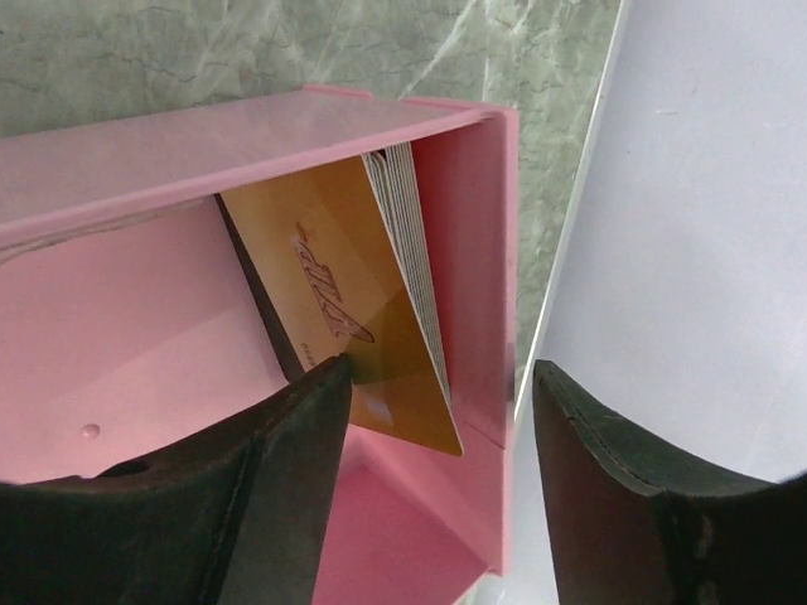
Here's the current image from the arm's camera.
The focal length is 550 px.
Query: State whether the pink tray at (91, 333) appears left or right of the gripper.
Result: Left, that's it.
